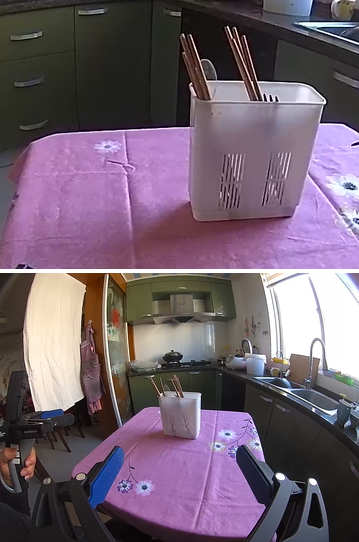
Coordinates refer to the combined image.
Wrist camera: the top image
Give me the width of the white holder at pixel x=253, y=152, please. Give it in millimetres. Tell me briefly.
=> Somewhere near 139 millimetres.
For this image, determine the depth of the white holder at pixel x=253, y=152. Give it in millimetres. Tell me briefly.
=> Somewhere near 443 millimetres.
